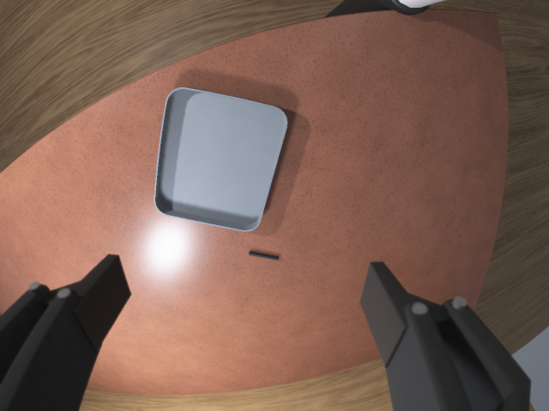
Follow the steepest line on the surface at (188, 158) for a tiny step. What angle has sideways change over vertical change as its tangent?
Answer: 90°.
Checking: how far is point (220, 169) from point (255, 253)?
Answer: 6.5 in.
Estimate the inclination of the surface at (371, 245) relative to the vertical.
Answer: 90°.
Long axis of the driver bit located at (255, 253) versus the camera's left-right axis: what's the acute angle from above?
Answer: 16°.
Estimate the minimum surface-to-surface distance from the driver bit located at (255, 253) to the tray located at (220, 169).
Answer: 2.1 in.
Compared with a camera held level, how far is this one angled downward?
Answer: 63°.
